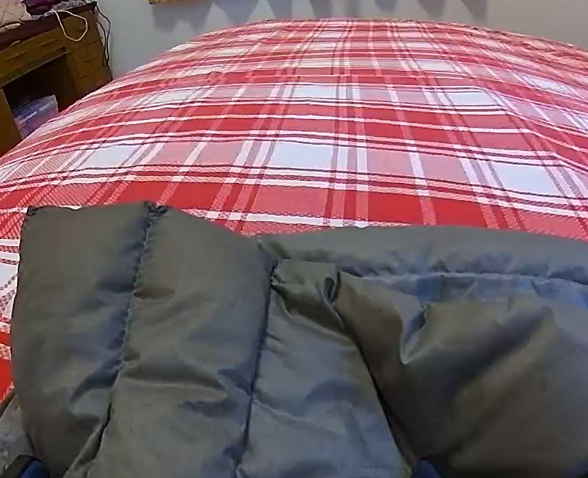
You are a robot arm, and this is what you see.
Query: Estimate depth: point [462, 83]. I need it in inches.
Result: 18.4 inches
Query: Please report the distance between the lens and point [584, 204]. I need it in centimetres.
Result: 24.4 centimetres
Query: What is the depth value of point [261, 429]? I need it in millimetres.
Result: 90 millimetres
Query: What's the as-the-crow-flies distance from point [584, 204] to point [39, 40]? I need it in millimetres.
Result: 1948 millimetres
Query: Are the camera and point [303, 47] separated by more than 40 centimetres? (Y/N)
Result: Y
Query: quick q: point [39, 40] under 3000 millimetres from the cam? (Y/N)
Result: Y
